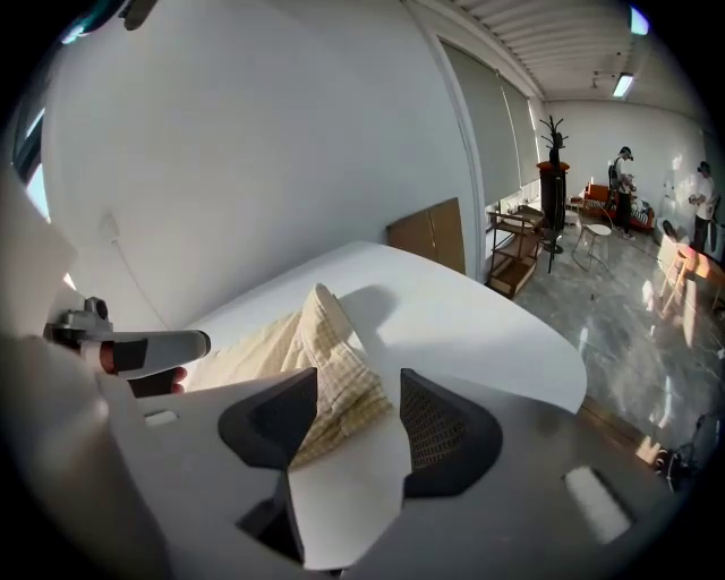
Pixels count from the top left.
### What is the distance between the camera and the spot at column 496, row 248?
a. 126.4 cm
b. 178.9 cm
a

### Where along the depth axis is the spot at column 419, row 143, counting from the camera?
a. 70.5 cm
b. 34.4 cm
a

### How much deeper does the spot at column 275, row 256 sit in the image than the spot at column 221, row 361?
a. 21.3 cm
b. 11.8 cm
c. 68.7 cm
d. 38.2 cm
d

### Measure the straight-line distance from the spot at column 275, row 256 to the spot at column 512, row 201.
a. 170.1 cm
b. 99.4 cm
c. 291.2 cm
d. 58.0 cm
c

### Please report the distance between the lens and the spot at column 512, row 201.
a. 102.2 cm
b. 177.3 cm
b

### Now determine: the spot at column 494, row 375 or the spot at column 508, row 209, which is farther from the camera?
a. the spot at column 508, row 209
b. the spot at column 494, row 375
a

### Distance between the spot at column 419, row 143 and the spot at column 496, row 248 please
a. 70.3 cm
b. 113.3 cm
b

